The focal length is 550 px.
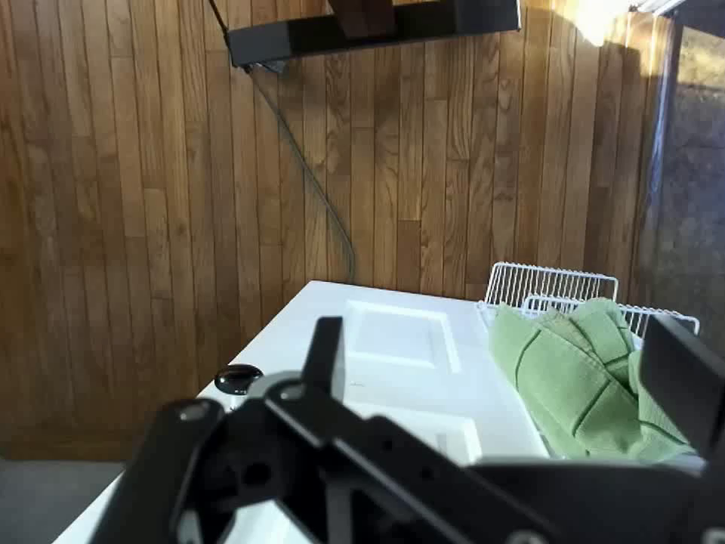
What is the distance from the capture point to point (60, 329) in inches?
58.68

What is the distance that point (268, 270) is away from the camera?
4.610 feet

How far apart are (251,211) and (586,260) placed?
82.5 cm

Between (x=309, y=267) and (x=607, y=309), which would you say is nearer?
(x=607, y=309)

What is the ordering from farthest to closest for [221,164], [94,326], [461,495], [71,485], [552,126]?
[71,485]
[94,326]
[221,164]
[552,126]
[461,495]

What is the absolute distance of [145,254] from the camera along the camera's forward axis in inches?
56.32

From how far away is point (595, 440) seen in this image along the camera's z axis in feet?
1.66

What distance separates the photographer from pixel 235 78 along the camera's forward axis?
4.332 feet

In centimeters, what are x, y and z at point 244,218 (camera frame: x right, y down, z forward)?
(-29.1, -13.2, 138.7)

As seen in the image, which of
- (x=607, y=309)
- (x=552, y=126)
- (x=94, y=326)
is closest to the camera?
(x=607, y=309)

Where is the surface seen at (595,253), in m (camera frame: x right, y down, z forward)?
(0.563, -0.045, 1.312)

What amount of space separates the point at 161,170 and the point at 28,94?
35.8 centimetres

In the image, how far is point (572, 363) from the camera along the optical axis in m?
0.54

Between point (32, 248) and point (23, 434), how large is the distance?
52.4 cm

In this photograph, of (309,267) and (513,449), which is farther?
(309,267)

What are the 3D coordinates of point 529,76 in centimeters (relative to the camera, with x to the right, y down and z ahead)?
(38.1, -44.6, 125.1)

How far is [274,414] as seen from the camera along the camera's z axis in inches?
4.34

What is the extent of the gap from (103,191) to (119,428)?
0.63m

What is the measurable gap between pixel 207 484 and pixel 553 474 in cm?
5.9

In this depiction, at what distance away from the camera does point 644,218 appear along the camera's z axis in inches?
50.71

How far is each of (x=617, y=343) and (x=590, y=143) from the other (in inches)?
34.12

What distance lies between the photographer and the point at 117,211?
141.5 centimetres

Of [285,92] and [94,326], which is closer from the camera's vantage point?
[285,92]
